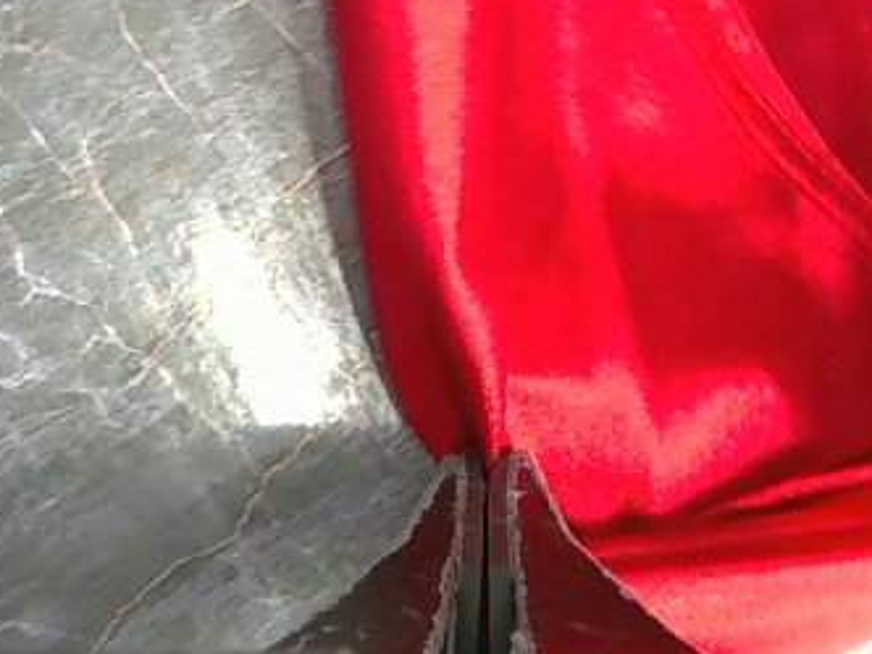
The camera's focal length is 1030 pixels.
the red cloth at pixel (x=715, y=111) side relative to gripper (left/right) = right
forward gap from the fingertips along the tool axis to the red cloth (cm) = 5.8
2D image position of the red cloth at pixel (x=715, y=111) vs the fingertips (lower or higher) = higher
